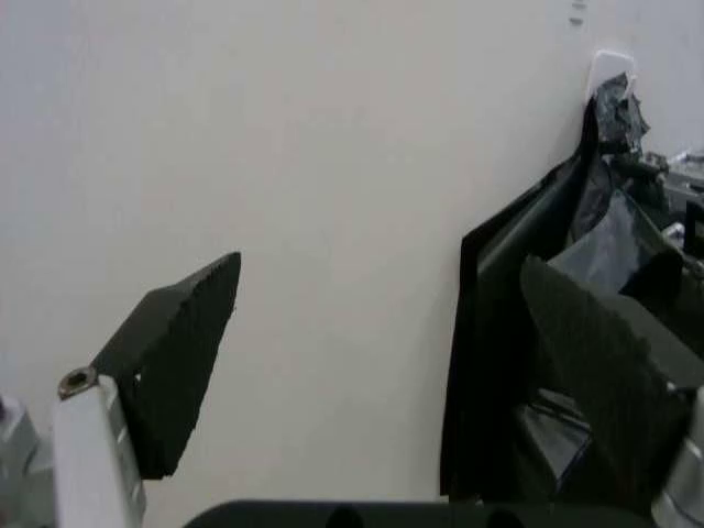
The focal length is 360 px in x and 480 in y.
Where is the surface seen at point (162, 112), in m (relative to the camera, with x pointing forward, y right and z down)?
(0.405, -0.212, -0.131)

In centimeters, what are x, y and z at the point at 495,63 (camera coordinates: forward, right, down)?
(41.7, 17.1, -17.9)

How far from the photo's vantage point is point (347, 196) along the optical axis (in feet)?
1.409

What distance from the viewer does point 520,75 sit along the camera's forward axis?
0.420 meters

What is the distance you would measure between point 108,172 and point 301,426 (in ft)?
1.073

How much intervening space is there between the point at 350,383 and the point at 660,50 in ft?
1.572

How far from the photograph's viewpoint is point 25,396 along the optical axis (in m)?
0.442

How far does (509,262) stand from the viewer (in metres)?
0.410

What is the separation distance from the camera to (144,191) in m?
0.415

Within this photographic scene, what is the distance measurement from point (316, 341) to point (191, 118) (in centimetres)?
24.5

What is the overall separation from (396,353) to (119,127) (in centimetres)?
38.4

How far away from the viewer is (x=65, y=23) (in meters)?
0.385

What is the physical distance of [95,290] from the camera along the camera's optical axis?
1.406 feet

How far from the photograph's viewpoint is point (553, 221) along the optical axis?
41.3cm

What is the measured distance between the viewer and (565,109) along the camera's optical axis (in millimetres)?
427

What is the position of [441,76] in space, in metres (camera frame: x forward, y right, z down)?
(0.416, 0.108, -0.166)

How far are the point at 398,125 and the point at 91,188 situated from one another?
1.182 ft

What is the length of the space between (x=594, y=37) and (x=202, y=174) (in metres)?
0.474
